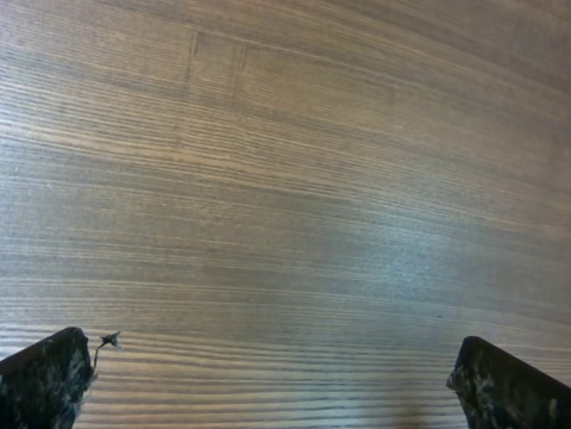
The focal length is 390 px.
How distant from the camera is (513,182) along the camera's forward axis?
38.9cm

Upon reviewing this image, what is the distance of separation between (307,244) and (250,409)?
0.143m

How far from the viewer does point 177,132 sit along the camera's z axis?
0.277 metres

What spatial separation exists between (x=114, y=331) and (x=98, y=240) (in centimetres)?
6.7

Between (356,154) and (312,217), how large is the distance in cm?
6.6

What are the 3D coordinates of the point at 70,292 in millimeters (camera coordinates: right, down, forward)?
(-148, 54, 262)

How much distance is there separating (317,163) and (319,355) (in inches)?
6.42

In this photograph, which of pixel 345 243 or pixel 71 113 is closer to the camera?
pixel 71 113

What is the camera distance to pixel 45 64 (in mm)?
245

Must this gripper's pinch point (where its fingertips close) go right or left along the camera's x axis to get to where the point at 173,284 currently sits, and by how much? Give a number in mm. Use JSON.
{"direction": "left", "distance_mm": 81}

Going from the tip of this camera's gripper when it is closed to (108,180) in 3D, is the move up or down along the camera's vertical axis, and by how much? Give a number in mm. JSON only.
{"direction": "up", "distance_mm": 57}

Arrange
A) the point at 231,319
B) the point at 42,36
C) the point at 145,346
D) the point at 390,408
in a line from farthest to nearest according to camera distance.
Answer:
the point at 390,408 → the point at 231,319 → the point at 145,346 → the point at 42,36

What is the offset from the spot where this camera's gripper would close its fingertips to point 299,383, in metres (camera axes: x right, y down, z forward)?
(0.014, 0.109, 0.232)

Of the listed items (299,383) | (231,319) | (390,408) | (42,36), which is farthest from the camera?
(390,408)

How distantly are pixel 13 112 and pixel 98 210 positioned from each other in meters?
0.080

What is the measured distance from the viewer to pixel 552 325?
42.7cm

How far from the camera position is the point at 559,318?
430 millimetres

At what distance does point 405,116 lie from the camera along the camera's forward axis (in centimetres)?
33.9

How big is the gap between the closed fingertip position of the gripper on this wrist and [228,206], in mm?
207

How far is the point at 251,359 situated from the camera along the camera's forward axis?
31.1 cm

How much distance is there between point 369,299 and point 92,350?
22.5 cm

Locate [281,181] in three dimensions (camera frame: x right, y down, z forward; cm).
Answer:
(-0.4, -2.6, 30.6)

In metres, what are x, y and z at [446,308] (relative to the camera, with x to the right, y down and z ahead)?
(0.155, 0.090, 0.374)

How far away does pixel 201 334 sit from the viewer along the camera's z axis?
295mm

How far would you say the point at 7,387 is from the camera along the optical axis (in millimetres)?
66

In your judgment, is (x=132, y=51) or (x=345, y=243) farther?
(x=345, y=243)

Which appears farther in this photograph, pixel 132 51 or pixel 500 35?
pixel 500 35
